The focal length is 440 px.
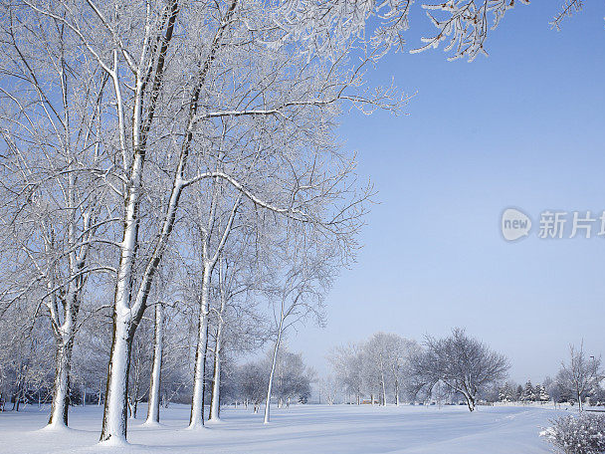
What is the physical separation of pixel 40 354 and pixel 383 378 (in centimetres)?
6307

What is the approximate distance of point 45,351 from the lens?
62.0ft

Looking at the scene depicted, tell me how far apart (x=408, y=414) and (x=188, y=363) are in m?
19.2

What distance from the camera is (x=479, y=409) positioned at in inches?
1678

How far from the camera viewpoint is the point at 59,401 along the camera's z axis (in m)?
14.5

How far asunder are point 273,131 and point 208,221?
31.4 ft

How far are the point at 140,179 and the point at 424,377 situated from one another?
1873 inches

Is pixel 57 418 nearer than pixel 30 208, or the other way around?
pixel 30 208

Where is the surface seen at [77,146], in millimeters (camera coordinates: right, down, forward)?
(-6206, -2214, 12514)

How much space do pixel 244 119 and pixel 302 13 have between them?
574cm

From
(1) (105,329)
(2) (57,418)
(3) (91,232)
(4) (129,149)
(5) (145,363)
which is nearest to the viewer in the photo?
(4) (129,149)

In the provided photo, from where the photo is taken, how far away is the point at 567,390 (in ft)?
222

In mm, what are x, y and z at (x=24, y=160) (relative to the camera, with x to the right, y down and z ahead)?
(-6459, -1542, 10614)

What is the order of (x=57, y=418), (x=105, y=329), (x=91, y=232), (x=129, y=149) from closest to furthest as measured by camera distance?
(x=129, y=149) → (x=91, y=232) → (x=57, y=418) → (x=105, y=329)

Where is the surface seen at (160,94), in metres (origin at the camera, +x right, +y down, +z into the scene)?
(-2.86, -2.69, 9.08)

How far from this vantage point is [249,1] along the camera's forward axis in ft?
29.9

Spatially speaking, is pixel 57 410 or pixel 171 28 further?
pixel 57 410

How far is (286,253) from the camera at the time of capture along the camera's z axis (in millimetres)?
9698

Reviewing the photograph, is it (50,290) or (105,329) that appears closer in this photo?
(50,290)

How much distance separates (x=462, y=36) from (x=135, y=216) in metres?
7.22

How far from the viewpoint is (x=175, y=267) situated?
1022 centimetres

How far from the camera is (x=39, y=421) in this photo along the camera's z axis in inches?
992

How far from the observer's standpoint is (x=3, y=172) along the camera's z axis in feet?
40.1
